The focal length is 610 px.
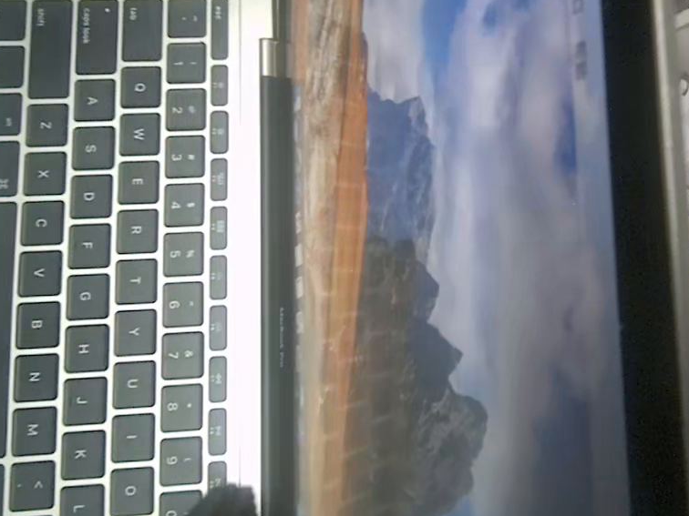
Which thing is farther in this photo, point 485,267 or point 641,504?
point 485,267

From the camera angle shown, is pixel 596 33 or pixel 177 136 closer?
pixel 596 33

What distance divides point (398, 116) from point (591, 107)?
0.247 ft

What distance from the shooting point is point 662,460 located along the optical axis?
0.074 metres

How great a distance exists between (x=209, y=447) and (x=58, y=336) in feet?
0.242

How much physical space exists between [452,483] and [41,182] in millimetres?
222

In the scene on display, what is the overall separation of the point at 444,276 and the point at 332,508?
0.353 ft

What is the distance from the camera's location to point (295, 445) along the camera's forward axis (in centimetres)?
25.3

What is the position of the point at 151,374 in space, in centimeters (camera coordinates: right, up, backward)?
(-7.4, -4.1, -27.7)

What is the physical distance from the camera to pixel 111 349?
0.279 m

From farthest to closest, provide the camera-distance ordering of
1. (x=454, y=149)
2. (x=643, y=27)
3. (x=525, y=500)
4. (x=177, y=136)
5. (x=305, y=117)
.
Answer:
1. (x=177, y=136)
2. (x=305, y=117)
3. (x=454, y=149)
4. (x=525, y=500)
5. (x=643, y=27)

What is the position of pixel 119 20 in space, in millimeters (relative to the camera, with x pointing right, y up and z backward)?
(-94, 98, -277)

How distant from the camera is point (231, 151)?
0.894ft

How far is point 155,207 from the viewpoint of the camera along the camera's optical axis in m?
0.277

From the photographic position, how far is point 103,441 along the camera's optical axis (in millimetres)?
279

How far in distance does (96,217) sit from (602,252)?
0.786ft

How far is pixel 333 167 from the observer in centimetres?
21.2

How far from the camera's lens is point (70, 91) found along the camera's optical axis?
11.00 inches

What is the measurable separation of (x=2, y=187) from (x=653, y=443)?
277 millimetres

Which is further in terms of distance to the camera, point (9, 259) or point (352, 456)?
point (9, 259)

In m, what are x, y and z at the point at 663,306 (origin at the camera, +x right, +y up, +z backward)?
(0.041, -0.006, -0.073)

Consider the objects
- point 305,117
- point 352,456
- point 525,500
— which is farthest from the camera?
point 305,117

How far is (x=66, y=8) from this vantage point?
28.0 cm
